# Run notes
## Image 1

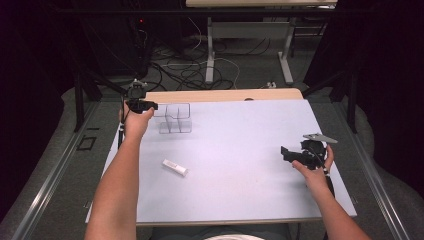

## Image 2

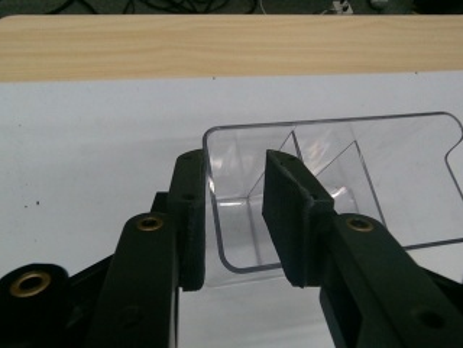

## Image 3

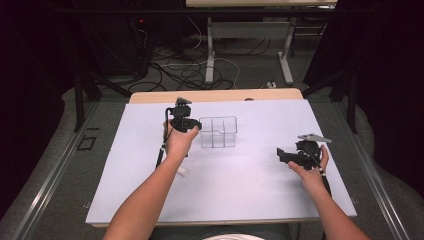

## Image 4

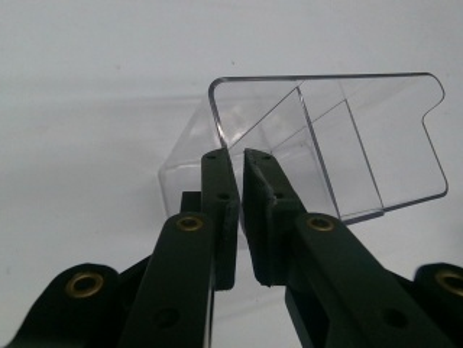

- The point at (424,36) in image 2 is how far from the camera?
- 37 cm.
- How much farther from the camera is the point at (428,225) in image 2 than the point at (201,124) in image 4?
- 11 cm.
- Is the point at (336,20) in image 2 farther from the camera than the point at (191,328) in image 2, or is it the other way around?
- The point at (336,20) in image 2.
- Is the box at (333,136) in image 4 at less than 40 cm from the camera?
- Yes.
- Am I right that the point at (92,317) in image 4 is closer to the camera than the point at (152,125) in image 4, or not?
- Yes.
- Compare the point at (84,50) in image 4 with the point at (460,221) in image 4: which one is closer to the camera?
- The point at (84,50) in image 4.
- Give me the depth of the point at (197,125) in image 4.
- 12 cm.
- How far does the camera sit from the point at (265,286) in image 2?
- 22 cm.
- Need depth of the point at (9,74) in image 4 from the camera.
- 18 cm.
